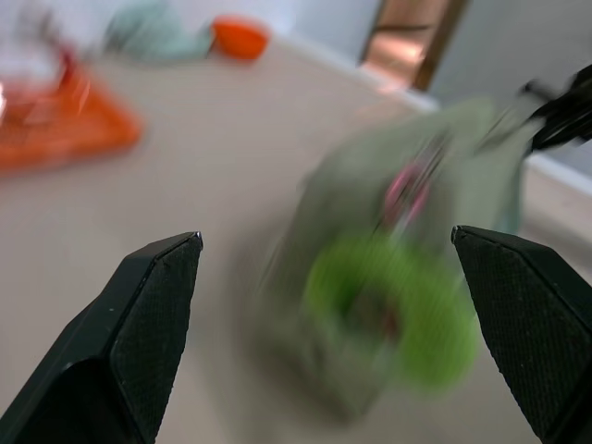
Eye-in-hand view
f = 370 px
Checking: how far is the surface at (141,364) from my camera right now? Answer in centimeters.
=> 6.5 cm
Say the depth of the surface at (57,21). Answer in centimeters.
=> 46.4 cm
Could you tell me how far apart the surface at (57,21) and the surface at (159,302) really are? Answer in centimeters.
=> 55.4 cm
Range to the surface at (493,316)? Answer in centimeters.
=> 8.5 cm
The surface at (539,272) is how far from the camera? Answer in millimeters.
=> 69 mm
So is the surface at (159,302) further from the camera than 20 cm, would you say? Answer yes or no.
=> No
